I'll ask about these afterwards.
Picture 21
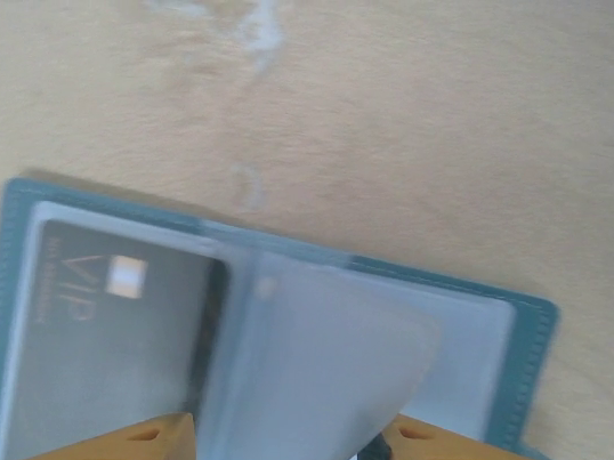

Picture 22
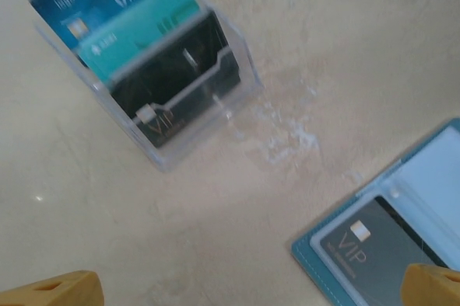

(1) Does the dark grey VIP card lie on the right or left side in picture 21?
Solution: Left
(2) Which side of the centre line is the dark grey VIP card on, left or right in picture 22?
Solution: Right
